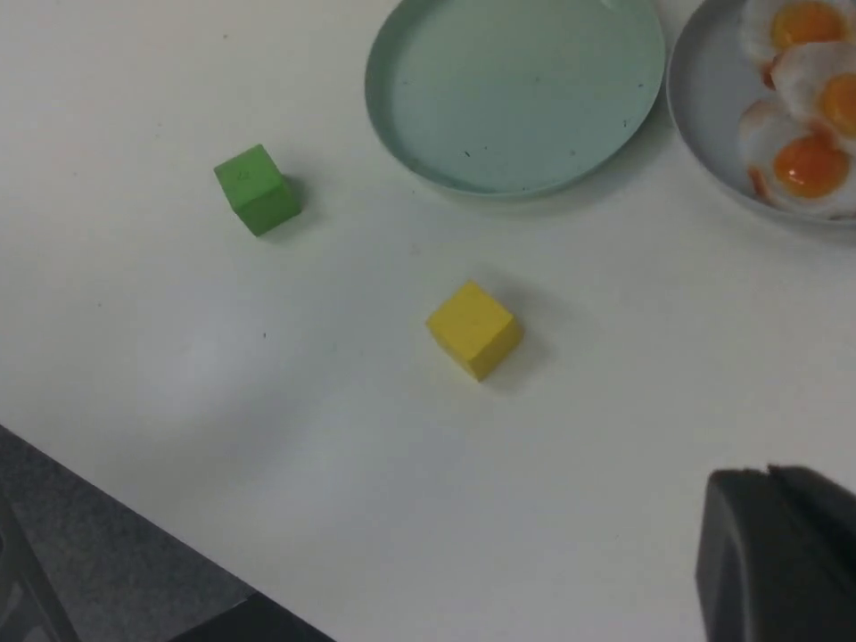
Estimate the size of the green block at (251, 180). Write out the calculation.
Real size ≈ 4.8 cm
Edge pixels: (237, 156), (277, 225)
Size in the image = √((277 − 237)² + (225 − 156)²) = 80 px
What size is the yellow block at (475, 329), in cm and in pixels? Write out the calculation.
Real size ≈ 4.4 cm
Edge pixels: (447, 301), (504, 357)
Size in the image = √((504 − 447)² + (357 − 301)²) = 80 px
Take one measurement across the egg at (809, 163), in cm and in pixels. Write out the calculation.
Real size ≈ 5.0 cm
Edge pixels: (783, 210), (824, 137)
Size in the image = √((824 − 783)² + (210 − 137)²) = 84 px
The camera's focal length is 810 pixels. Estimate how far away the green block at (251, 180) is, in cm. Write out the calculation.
Depth = focal length × real size / size in the image = 810 × 4.8 / 80 = 48.6 cm
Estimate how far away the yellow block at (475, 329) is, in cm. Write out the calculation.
Depth = focal length × real size / size in the image = 810 × 4.4 / 80 = 44.6 cm
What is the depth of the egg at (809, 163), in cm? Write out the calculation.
Depth = focal length × real size / size in the image = 810 × 5.0 / 84 = 48.2 cm
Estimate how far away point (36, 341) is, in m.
0.521
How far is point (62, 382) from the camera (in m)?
0.506
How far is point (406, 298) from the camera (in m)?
0.482
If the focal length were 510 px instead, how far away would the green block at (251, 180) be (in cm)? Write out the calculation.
Depth = focal length × real size / size in the image = 510 × 4.8 / 80 = 30.6 cm
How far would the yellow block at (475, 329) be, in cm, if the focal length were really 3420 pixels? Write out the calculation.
Depth = focal length × real size / size in the image = 3420 × 4.4 / 80 = 188.1 cm
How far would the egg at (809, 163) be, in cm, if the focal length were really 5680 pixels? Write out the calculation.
Depth = focal length × real size / size in the image = 5680 × 5.0 / 84 = 338.1 cm
